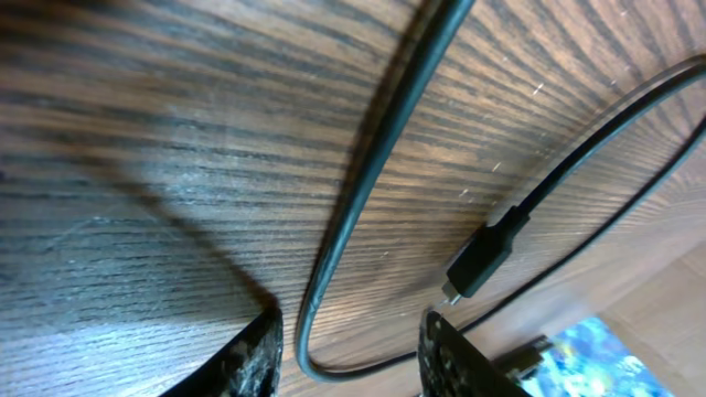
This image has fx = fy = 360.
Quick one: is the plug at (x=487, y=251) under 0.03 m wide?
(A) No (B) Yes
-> B
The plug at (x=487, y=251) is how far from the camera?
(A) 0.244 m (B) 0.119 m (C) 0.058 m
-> B
